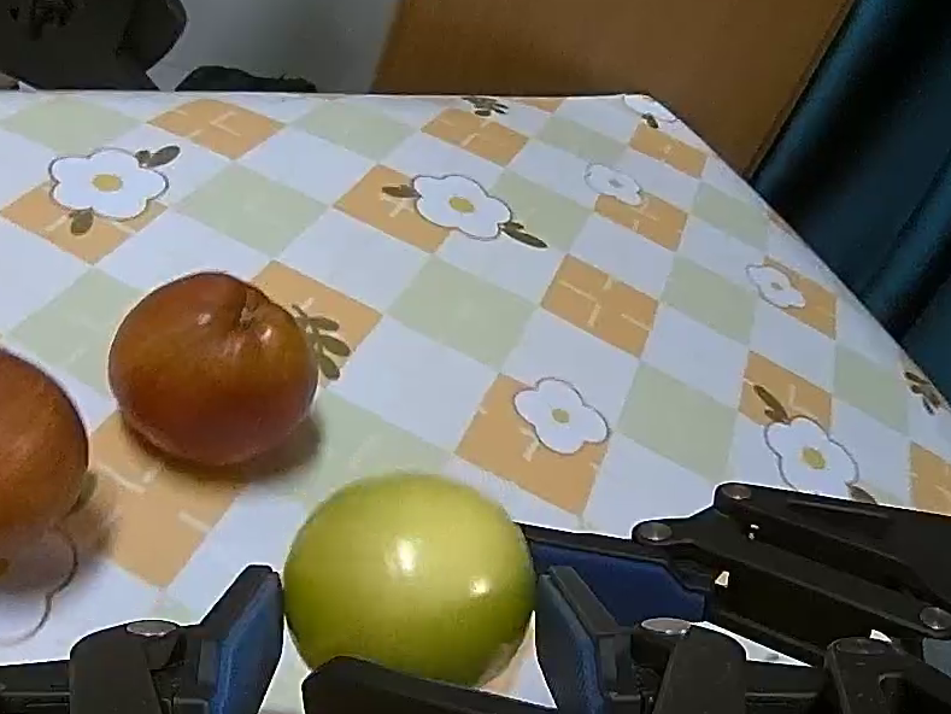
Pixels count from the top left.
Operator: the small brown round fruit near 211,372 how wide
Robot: About 6.3 cm
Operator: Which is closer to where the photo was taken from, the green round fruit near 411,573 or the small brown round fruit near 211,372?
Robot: The green round fruit
